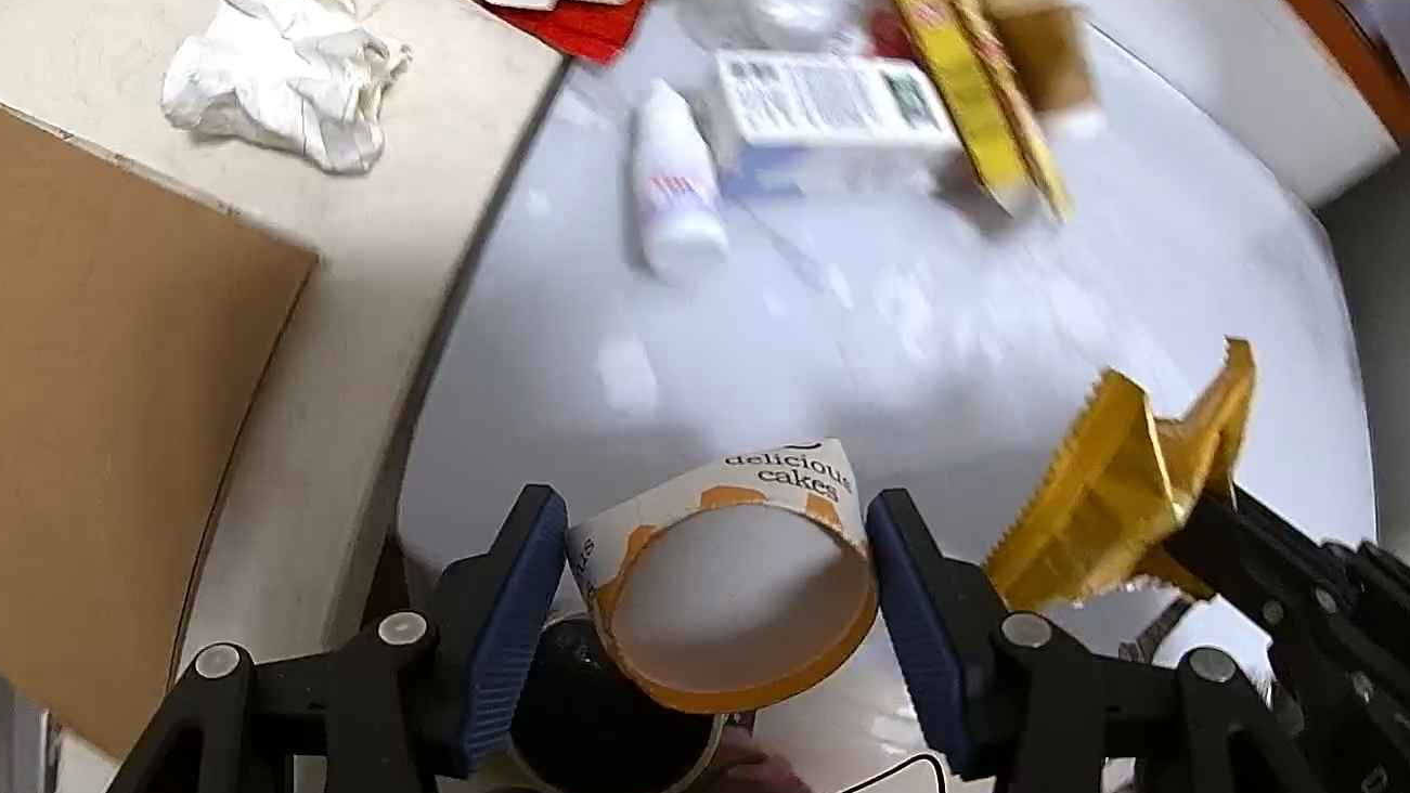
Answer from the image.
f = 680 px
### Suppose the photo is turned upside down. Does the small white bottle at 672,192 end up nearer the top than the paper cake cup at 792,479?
No

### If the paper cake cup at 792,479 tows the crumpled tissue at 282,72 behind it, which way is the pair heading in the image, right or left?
Right

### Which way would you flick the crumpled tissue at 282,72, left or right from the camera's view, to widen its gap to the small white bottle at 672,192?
Left

